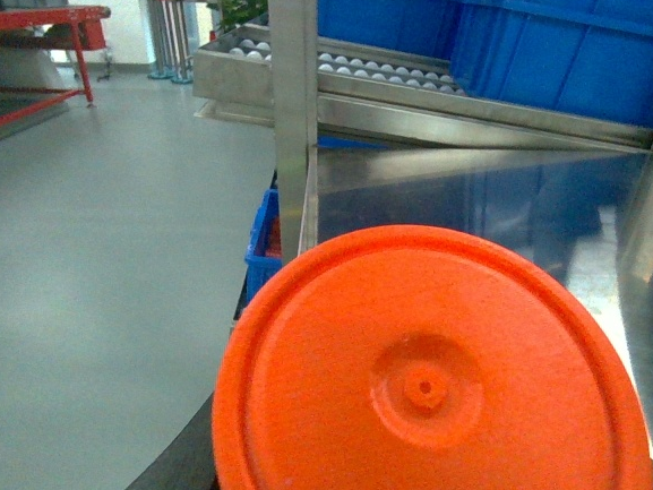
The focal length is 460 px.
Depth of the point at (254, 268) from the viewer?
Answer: 0.987 m.
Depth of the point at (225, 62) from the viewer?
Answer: 0.701 m.
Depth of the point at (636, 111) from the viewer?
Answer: 0.774 m.
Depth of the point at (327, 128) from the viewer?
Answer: 0.737 m.
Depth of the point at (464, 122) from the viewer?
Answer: 0.715 m.
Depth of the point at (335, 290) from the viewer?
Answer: 0.069 m.
